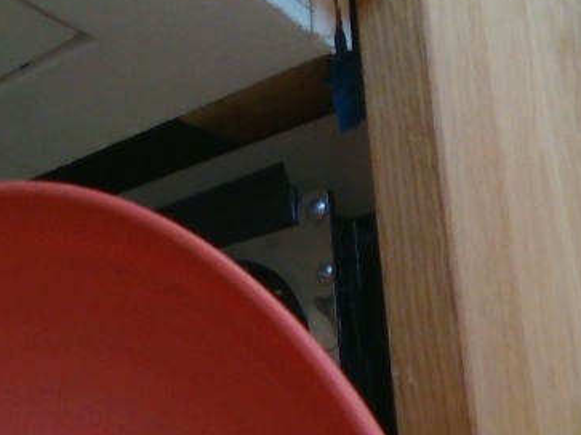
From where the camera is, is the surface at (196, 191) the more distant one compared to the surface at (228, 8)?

Yes

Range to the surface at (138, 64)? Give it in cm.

About 36.6 cm

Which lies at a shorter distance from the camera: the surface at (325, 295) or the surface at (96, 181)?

The surface at (325, 295)

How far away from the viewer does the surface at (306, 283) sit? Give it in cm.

About 40.5 cm

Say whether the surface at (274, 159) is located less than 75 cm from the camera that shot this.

Yes

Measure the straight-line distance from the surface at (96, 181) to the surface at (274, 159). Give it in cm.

About 9.7 cm

